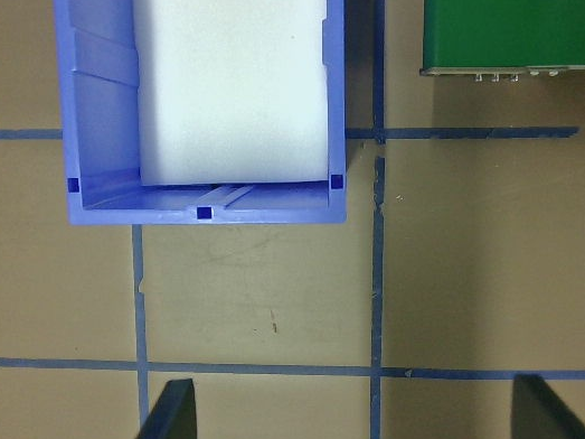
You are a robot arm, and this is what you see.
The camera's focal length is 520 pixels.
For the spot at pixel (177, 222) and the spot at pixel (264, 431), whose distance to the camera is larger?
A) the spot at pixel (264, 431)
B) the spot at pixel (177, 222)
A
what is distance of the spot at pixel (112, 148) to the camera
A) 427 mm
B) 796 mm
A
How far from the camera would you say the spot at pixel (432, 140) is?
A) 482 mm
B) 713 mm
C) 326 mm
A
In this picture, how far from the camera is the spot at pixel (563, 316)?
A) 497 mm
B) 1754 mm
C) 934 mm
A
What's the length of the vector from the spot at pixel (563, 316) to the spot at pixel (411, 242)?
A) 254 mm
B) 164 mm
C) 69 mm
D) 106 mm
B
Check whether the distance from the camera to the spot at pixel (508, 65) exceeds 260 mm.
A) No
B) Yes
B
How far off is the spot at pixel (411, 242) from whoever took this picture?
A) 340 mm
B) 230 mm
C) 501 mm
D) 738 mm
C
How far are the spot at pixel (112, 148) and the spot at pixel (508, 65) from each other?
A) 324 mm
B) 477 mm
A
